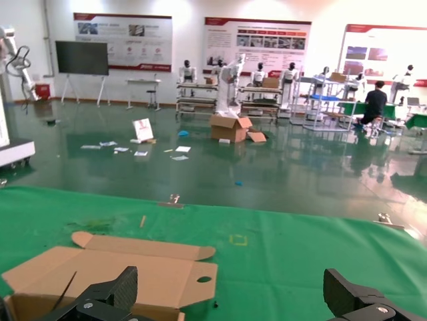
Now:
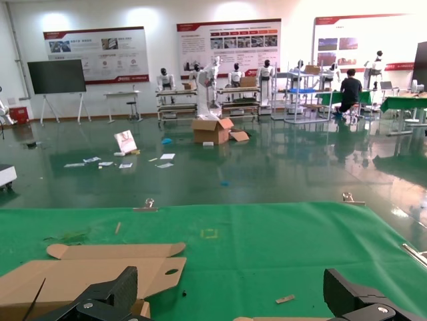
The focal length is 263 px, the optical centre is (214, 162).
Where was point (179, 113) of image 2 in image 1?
[197, 107]
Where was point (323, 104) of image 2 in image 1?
[345, 114]
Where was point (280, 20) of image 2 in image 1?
[310, 23]
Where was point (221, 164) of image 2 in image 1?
[235, 162]
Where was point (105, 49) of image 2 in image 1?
[132, 36]
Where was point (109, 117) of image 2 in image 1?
[128, 103]
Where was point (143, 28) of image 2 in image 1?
[171, 18]
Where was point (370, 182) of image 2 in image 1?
[387, 200]
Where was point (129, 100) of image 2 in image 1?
[149, 88]
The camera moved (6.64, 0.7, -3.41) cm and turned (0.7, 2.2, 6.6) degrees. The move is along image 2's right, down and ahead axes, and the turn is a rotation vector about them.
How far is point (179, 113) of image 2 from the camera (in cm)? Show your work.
Match in image 1: (197, 107)
Lens distortion: small
Corrected for the turn = (197, 107) rotated by (-0.7, -2.2, -6.6) degrees = (181, 113)
Parallax in x = 181 - 179 = 2 px, too small to triangulate
Estimated depth ~ 709.4 cm
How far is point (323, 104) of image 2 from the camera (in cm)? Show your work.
Match in image 1: (345, 114)
Lens distortion: small
Corrected for the turn = (345, 114) rotated by (-0.7, -2.2, -6.6) degrees = (326, 104)
Parallax in x = 326 - 323 = 3 px, too small to triangulate
Estimated depth ~ 627.2 cm
